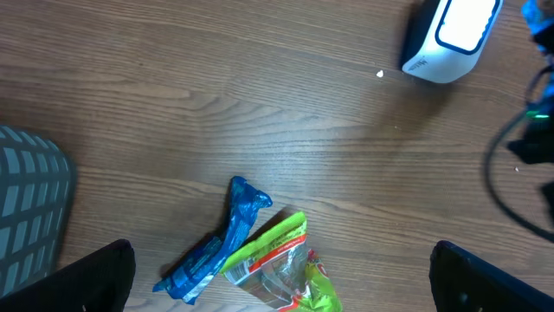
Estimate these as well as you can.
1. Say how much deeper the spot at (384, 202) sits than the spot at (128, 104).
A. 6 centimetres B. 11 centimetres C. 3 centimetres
A. 6 centimetres
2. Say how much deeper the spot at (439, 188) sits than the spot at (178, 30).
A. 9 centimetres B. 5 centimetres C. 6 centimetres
C. 6 centimetres
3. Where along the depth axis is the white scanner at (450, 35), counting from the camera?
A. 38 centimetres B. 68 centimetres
A. 38 centimetres
